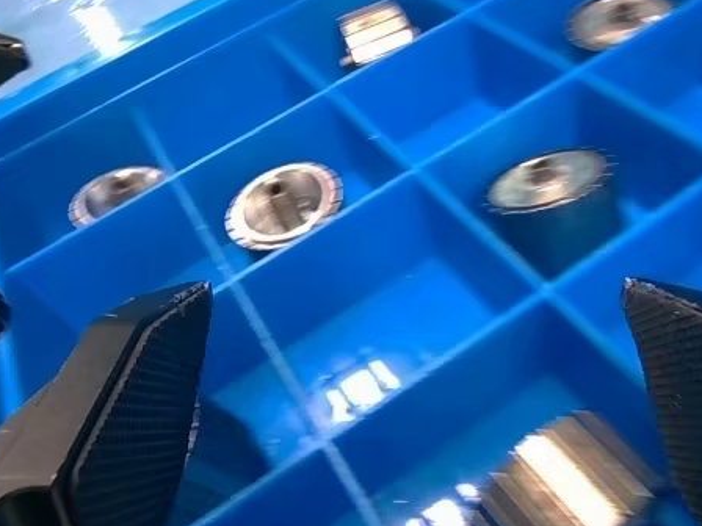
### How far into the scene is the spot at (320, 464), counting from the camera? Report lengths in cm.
12.3 cm

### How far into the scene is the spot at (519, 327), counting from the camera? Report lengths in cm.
13.2 cm

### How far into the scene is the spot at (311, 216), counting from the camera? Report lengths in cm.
17.7 cm

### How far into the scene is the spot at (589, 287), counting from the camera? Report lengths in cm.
13.6 cm

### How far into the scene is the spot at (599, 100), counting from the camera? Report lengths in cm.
16.5 cm

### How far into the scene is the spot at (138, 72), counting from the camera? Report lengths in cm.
19.5 cm

